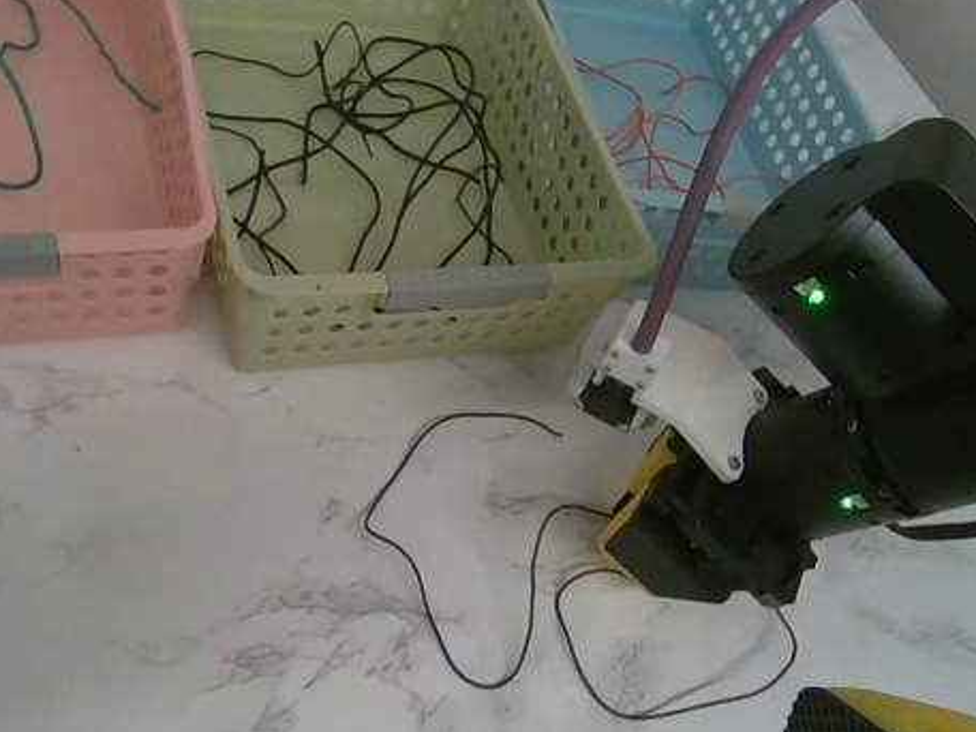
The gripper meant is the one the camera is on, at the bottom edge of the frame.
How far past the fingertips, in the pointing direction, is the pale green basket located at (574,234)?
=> 39.7 cm
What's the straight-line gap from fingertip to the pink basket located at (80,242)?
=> 28.4 cm
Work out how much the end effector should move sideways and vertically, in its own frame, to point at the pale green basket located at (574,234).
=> 10.7 cm to the right, 3.9 cm down
